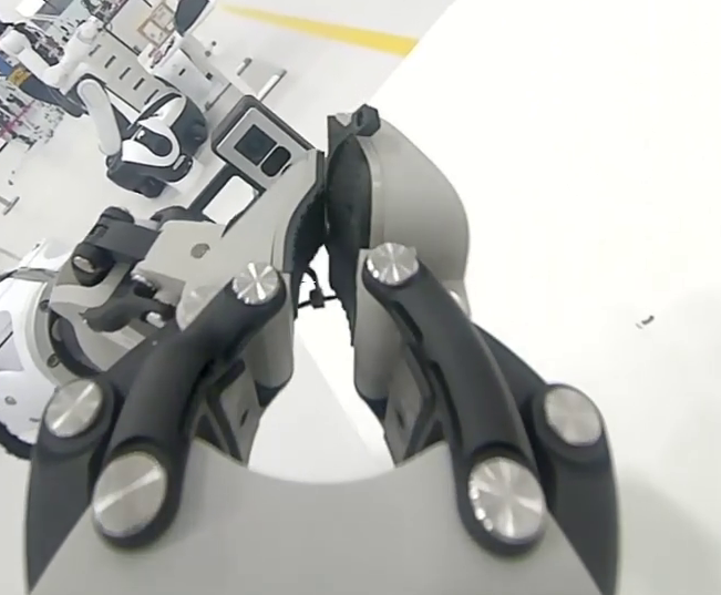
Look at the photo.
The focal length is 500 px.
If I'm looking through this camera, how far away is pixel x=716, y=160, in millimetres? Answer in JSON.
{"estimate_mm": 365}
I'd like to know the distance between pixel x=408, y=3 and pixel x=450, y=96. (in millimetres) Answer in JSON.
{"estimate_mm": 1957}
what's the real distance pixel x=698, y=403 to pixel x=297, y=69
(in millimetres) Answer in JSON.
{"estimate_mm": 2710}
